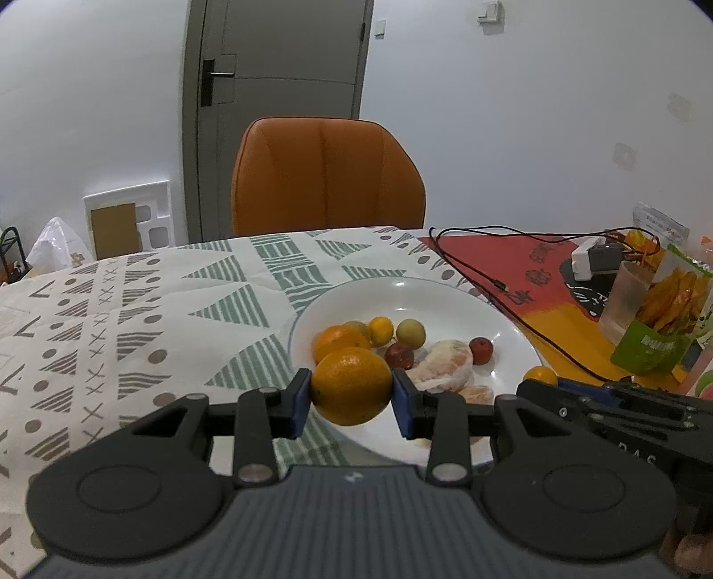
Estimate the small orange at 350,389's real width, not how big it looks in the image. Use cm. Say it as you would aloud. Three centimetres
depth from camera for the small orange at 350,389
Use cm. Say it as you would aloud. Twelve centimetres
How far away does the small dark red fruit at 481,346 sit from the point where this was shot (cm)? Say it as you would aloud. Twenty-seven centimetres
